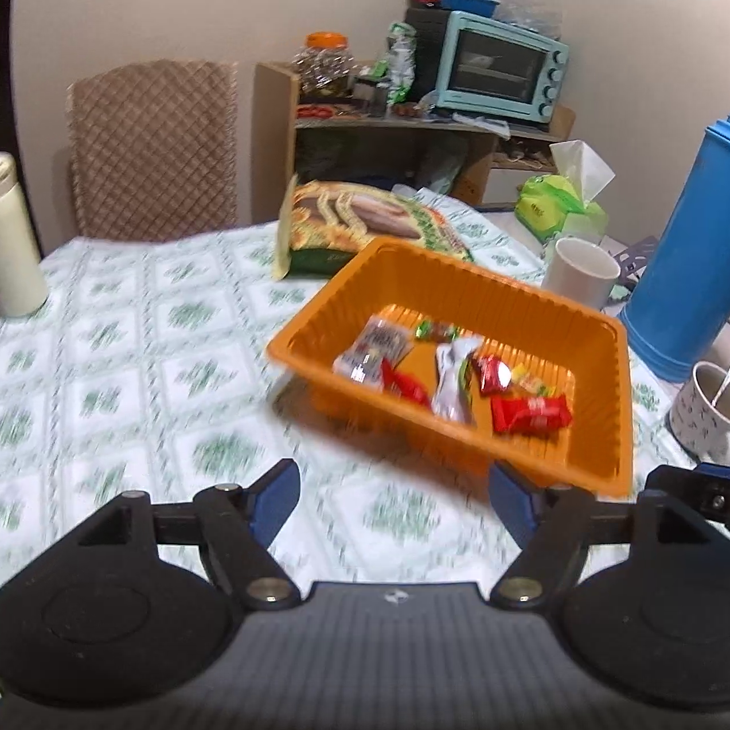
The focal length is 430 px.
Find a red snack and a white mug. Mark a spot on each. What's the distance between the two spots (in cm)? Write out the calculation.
Red snack: pixel (539, 415), depth ≈ 33.3 cm
White mug: pixel (708, 430), depth ≈ 32.9 cm
Difference in the image plane ≈ 18.7 cm
Depth difference = 33.3 - 32.9 = 0.4 cm
Distance = √(difference in the image plane² + depth difference²) = √(18.7² + 0.4²) = 18.7 cm
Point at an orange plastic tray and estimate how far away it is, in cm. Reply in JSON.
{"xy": [574, 348], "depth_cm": 40.8}
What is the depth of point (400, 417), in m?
0.27
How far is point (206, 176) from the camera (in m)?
0.93
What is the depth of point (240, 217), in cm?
129.0
